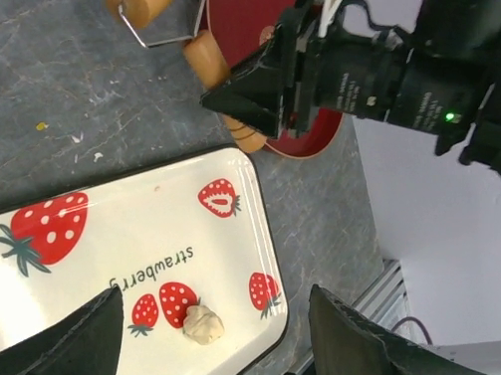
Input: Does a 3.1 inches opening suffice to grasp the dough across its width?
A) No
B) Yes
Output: B
